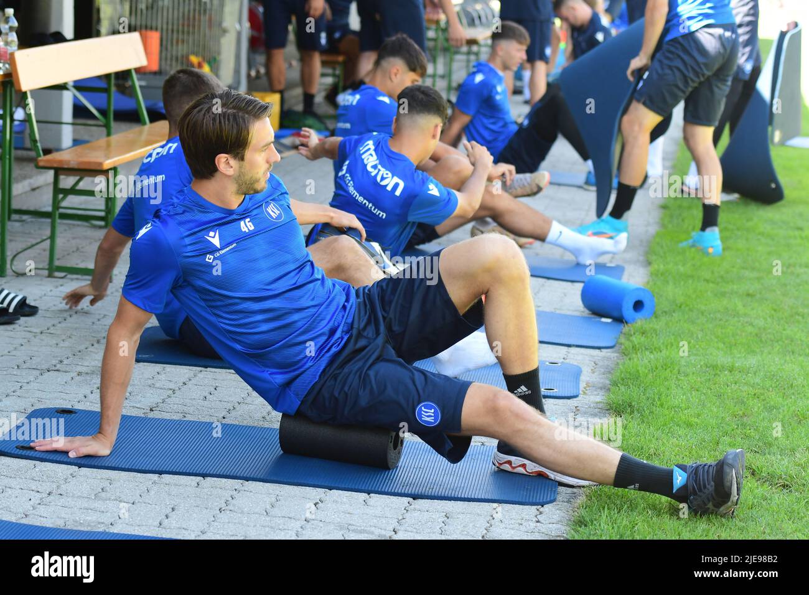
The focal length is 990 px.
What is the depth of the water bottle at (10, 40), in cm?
617.2
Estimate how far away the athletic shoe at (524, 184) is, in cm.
696.1
